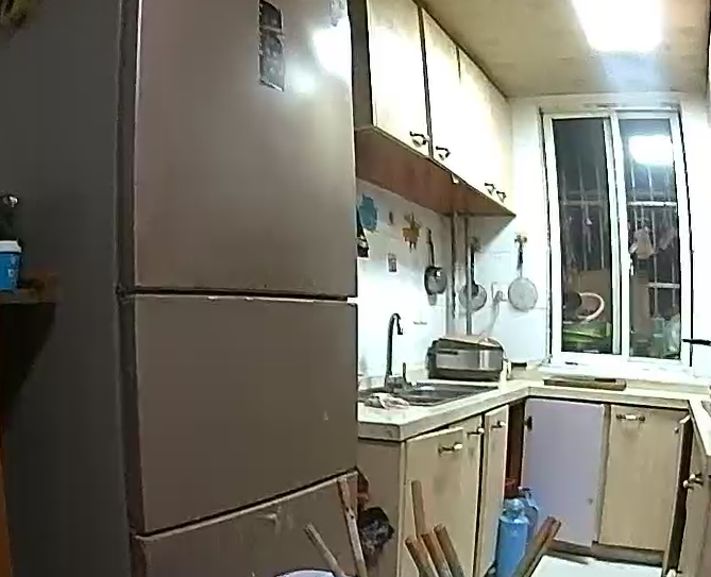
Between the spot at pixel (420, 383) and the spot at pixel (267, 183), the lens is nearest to the spot at pixel (267, 183).
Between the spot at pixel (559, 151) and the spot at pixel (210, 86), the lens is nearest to the spot at pixel (210, 86).
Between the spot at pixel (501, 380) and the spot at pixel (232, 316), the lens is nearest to the spot at pixel (232, 316).
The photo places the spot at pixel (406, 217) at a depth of 10.1 feet.
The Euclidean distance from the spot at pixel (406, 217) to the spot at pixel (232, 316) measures 7.1 feet.
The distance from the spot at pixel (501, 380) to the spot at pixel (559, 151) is 4.4 feet.
